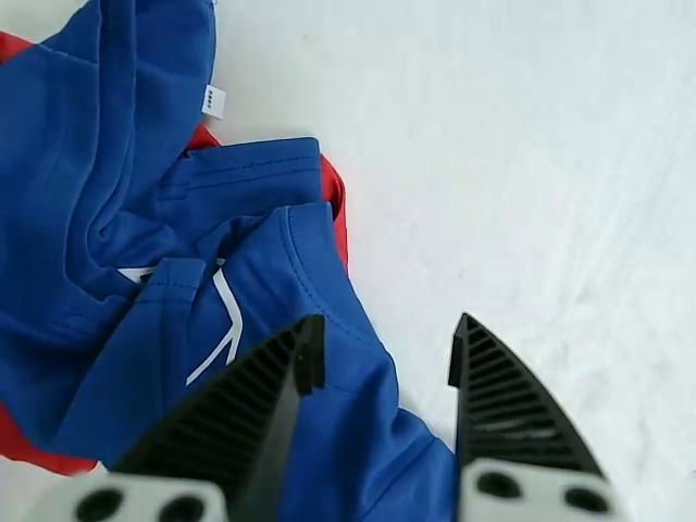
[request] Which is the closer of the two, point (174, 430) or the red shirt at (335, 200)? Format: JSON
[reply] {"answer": "point (174, 430)"}
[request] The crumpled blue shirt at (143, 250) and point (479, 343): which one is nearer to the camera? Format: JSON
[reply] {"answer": "point (479, 343)"}
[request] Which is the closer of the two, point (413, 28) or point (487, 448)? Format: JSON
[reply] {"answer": "point (487, 448)"}
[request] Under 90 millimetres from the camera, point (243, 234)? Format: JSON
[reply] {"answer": false}
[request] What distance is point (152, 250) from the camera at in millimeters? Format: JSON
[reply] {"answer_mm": 195}
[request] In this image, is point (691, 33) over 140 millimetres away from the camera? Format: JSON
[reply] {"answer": true}
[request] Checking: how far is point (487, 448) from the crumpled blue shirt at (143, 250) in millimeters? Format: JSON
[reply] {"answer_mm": 152}
